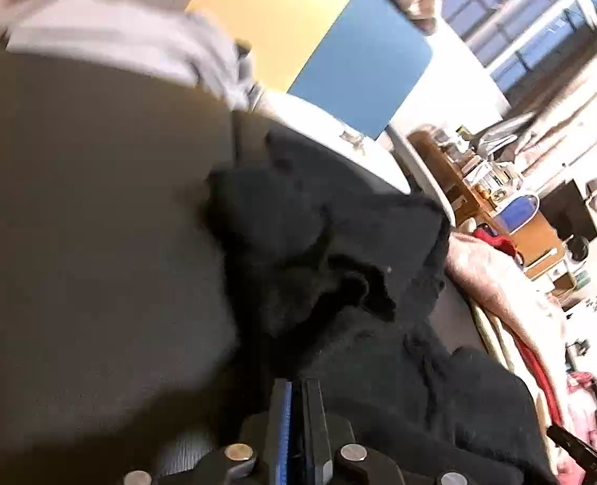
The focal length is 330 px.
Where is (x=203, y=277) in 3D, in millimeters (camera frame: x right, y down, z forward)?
(-57, 20, 188)

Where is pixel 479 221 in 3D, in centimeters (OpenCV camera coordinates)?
(74.4, -11.2, 120.2)

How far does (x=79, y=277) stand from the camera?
13.8 centimetres

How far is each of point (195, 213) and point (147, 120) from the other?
107mm

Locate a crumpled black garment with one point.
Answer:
(356,271)

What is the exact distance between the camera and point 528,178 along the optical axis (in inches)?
57.56

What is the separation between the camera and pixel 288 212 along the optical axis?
220mm

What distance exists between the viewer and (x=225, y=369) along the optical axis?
0.524 ft

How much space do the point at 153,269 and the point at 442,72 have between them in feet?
4.902

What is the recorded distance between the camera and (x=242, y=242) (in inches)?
7.89

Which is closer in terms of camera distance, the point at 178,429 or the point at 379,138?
the point at 178,429

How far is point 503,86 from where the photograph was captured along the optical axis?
1473 millimetres

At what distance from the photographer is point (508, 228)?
1888 millimetres

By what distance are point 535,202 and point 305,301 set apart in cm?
223.8

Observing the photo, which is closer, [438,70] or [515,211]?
[438,70]

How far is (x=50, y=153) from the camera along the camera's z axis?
164 mm

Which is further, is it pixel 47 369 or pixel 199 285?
pixel 199 285

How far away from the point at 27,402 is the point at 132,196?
0.454 ft
